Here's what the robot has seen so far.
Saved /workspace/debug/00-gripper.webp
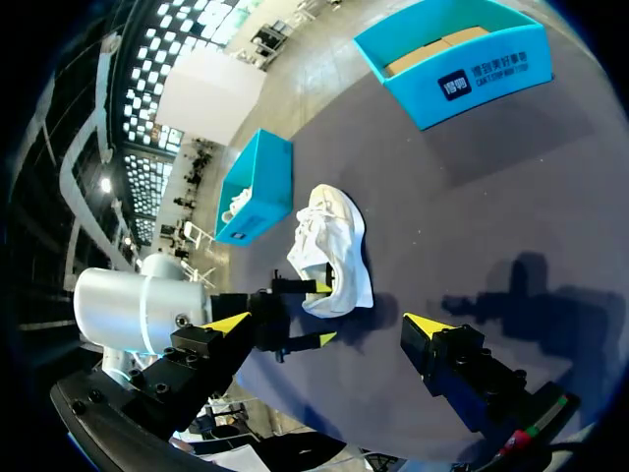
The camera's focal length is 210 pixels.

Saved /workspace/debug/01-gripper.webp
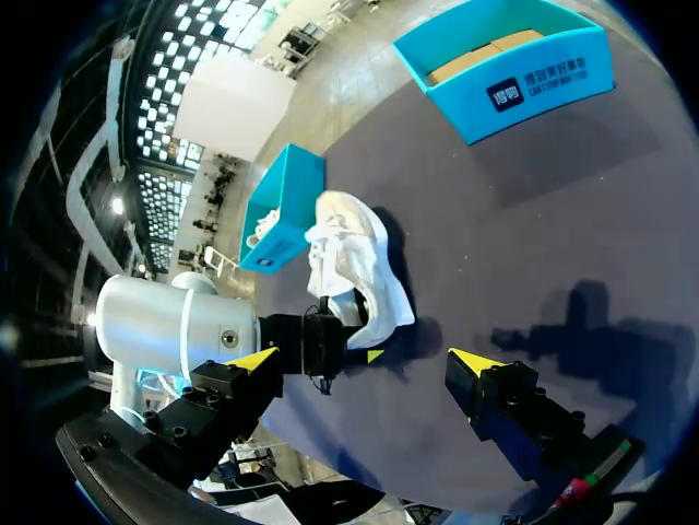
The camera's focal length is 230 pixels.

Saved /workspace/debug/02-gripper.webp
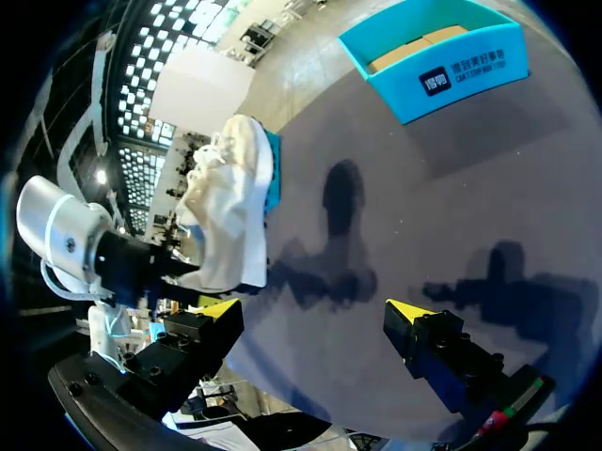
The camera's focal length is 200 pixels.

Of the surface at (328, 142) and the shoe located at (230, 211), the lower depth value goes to the shoe located at (230, 211).
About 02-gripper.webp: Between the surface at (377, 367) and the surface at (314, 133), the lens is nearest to the surface at (377, 367).
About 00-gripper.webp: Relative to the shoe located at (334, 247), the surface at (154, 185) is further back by 5.07 m.
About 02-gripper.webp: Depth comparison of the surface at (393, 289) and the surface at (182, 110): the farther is the surface at (182, 110).
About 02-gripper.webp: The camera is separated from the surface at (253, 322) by 0.62 m.
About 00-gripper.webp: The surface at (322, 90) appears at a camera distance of 2.22 m.
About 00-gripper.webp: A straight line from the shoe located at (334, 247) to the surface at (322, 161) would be 0.30 m long.
